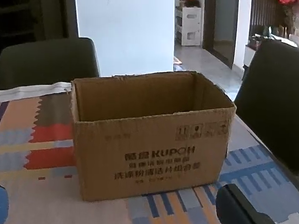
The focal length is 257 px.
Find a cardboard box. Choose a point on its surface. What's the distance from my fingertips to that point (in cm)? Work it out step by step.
Where the fingertips would meet: pixel (111, 180), depth: about 13.1 cm
Cardboard box: pixel (150, 140), depth: about 33.8 cm
Forward = object depth - fingertip depth = 33.8 - 13.1 = 20.7 cm
Right of the fingertips: about 5.1 cm
Down from the fingertips: about 0.1 cm
Distance = sqrt(forward^2 + right^2 + down^2) = sqrt(20.7^2 + 5.1^2 + 0.1^2) = 21.3 cm
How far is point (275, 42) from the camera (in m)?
0.776
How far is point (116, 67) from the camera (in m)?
1.603
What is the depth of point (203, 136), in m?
0.344
